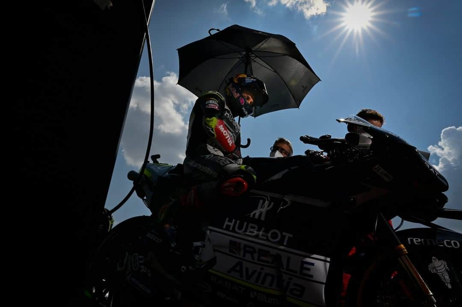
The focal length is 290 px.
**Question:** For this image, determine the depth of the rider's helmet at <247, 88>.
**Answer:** approx. 199.2 cm

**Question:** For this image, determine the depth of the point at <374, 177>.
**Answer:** approx. 118.3 cm

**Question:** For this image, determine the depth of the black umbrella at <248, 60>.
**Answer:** approx. 267.7 cm

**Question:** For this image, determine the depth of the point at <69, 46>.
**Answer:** approx. 72.2 cm

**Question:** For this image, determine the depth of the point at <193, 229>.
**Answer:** approx. 138.4 cm

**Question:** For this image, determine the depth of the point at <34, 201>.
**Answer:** approx. 66.3 cm

